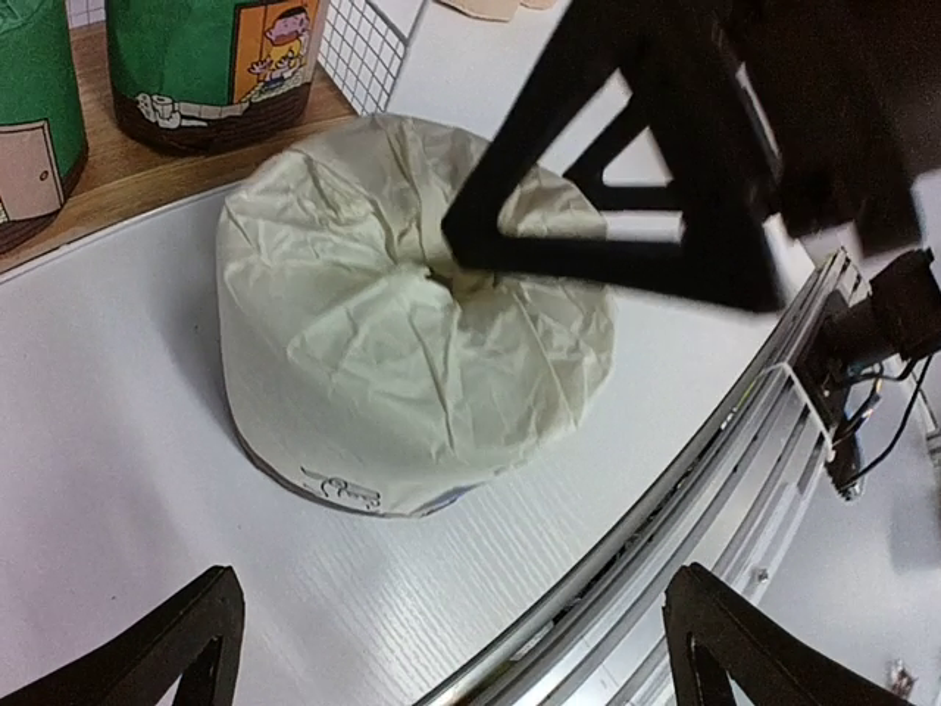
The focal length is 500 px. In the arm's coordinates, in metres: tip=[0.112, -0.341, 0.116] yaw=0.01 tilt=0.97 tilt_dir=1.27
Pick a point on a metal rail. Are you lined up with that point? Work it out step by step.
Metal rail: at (765, 441)
Going straight down, the gripper lands at: (341, 586)
Error right in the image ≈ 0.285 m
Error up in the image ≈ 0.083 m
Image right, in the arm's axes = (cos(yaw), sin(yaw)) = (cos(0.01), sin(0.01)) = (1.000, 0.010)
Image up, in the arm's axes = (-sin(yaw), cos(yaw)) = (-0.010, 1.000)
Move = error right × image right + error up × image up = 0.285 × (1.000, 0.010) + 0.083 × (-0.010, 1.000) = (0.284, 0.086) m
New position = tip + move = (0.112, -0.341) + (0.284, 0.086) = (0.396, -0.255) m
Distance to move = √(0.284² + 0.086²) = 0.297 m
Lined up (within 0.02 m)? 0.297 ≥ 0.02, so no
